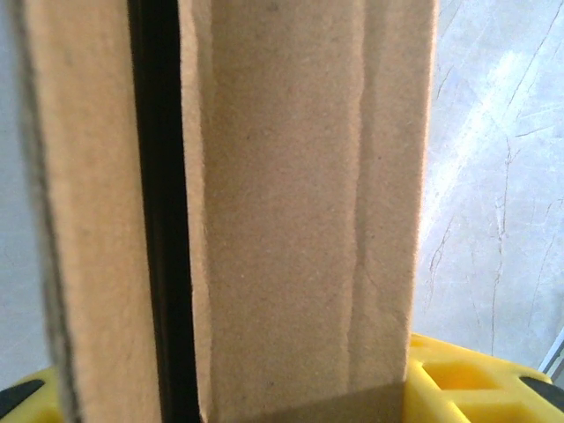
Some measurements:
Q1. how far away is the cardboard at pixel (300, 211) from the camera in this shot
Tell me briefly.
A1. Roughly 0.053 meters.

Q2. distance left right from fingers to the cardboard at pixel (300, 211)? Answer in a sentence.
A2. It's 0.003 meters right.

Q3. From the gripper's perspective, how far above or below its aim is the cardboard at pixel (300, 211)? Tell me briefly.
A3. About 0.049 meters up.

